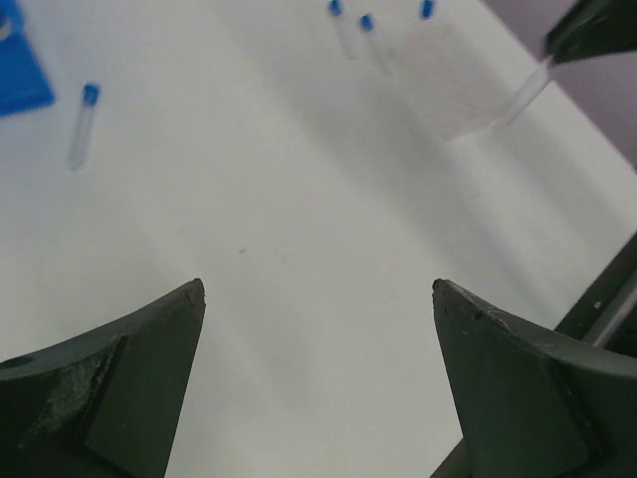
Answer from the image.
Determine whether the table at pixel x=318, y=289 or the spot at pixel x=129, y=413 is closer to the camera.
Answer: the spot at pixel x=129, y=413
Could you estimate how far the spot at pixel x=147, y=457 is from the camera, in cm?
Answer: 10.0 cm
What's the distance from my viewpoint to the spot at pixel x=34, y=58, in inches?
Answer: 12.5 in
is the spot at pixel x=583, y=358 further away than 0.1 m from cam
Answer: nope
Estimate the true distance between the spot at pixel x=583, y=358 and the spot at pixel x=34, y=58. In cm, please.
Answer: 41.4 cm
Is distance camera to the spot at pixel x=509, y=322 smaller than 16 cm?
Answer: yep
